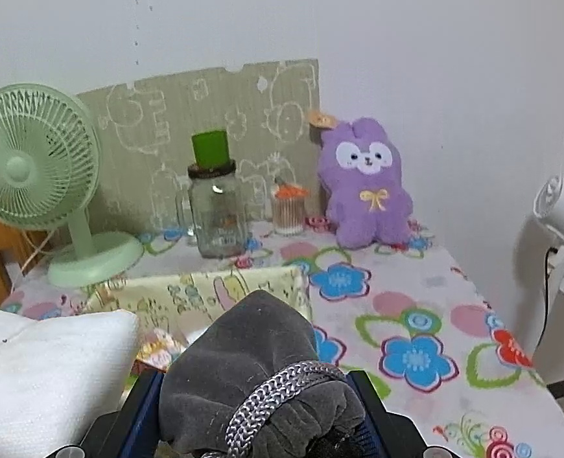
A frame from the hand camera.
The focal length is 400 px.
<question>Compute the depth of the grey velvet drawstring pouch @ x=257, y=385 in camera coordinates.</question>
<answer>0.089 meters</answer>
<question>I'm trying to tell which is farther from the camera, the purple plush bunny @ x=364, y=186 or the pale yellow patterned cloth box @ x=205, y=293.</question>
<answer>the purple plush bunny</answer>
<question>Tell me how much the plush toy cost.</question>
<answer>Can't tell from the photo.</answer>
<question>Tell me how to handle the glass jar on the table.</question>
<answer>Grip it gently but firmly around the body and keep it upright, since glass can break.</answer>
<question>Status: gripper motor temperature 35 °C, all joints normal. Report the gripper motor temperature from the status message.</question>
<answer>The gripper motor temperature is 35 °C.</answer>
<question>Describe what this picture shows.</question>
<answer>A gripper holds a dark grey pouch with a silvery braided cord over a table with a flowered cloth, where a green fan, a glass jar mug, a purple plush toy and a pale yellow patterned box are set out.</answer>
